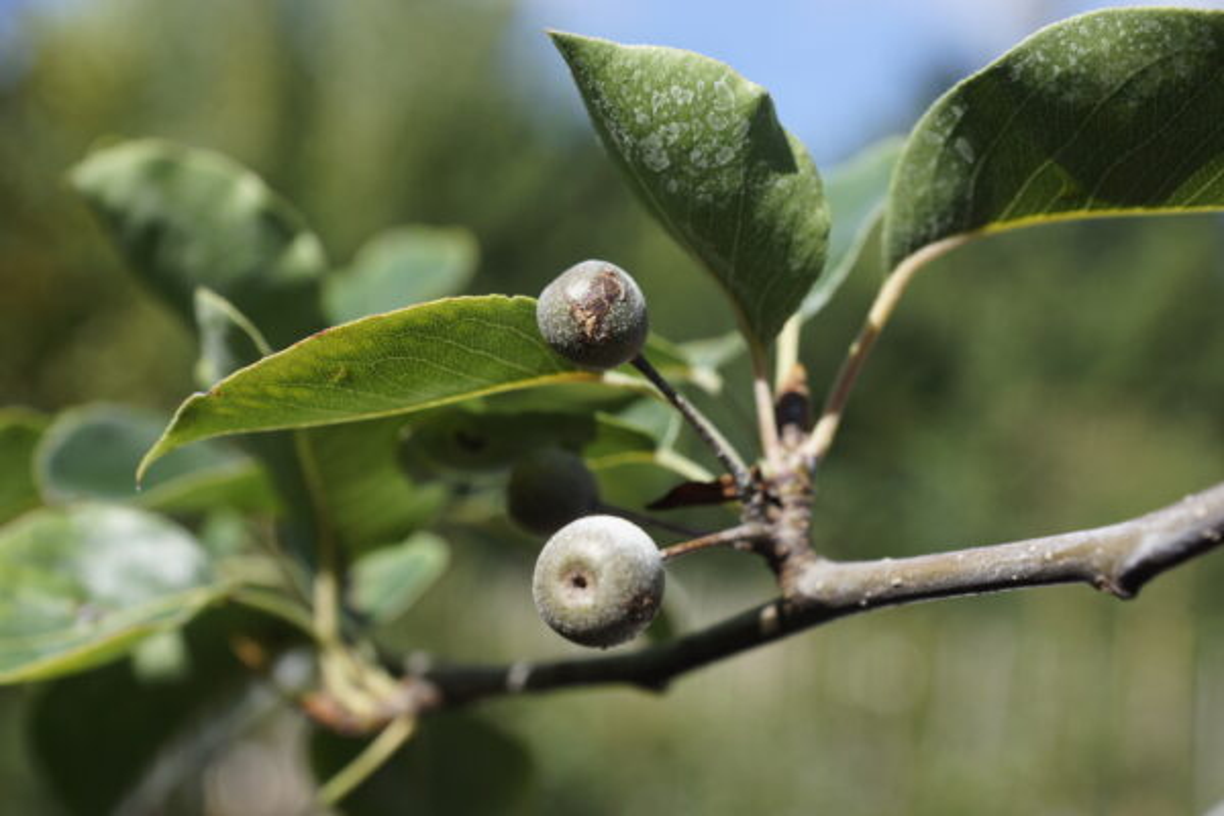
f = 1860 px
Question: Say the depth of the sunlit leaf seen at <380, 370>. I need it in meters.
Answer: 0.180

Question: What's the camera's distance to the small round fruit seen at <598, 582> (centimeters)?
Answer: 16.9

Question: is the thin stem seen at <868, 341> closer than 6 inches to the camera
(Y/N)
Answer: N

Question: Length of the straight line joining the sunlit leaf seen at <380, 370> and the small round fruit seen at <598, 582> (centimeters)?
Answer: 3.1

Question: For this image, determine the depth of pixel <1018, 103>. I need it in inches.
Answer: 7.3

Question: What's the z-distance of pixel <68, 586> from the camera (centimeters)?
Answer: 24.0

